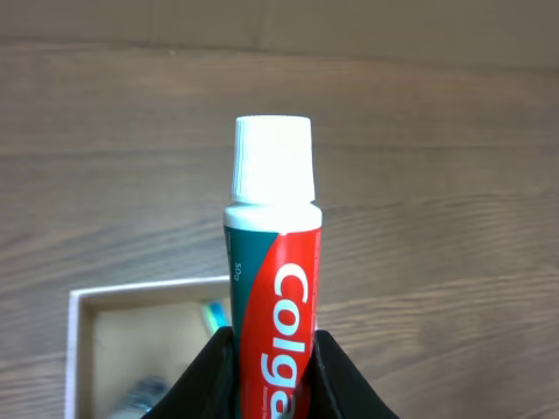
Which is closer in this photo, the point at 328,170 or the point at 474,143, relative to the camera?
the point at 328,170

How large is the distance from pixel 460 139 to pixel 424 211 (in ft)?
0.55

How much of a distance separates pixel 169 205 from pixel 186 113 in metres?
0.13

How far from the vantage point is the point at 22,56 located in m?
0.45

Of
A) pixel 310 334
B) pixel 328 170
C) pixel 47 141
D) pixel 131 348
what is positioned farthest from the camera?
pixel 328 170

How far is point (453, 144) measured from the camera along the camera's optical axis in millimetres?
601

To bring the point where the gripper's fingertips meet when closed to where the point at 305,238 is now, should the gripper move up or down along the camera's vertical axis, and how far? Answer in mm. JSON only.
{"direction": "up", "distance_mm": 28}

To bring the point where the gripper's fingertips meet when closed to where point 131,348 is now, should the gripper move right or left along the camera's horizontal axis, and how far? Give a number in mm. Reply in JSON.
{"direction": "left", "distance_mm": 141}

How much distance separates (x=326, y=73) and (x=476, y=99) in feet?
0.94

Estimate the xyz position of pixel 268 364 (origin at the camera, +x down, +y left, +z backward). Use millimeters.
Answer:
(32, 2, -79)

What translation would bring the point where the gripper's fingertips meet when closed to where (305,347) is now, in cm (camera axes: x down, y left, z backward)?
(-0.5, -0.7, 1.5)

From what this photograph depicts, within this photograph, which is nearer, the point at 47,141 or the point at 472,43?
the point at 47,141

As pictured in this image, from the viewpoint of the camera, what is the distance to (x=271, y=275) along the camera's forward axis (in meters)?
0.08

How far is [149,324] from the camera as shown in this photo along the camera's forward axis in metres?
0.37

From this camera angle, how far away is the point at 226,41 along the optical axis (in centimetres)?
52.4

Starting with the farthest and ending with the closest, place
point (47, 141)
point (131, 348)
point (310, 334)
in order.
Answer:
point (47, 141), point (131, 348), point (310, 334)

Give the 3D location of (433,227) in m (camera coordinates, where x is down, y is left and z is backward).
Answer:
(0.025, -0.214, -0.525)

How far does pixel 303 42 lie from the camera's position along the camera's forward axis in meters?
0.56

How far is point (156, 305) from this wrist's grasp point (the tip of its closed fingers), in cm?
31.9

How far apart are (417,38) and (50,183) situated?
558mm

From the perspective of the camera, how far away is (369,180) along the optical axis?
524mm

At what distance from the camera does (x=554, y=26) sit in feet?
2.09

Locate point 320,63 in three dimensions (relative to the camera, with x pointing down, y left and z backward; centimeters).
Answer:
(-22.6, -6.4, -58.6)

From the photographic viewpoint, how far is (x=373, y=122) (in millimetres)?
569

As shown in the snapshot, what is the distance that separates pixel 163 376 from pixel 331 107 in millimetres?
412

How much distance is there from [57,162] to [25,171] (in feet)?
0.11

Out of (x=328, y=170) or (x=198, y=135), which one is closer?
(x=198, y=135)
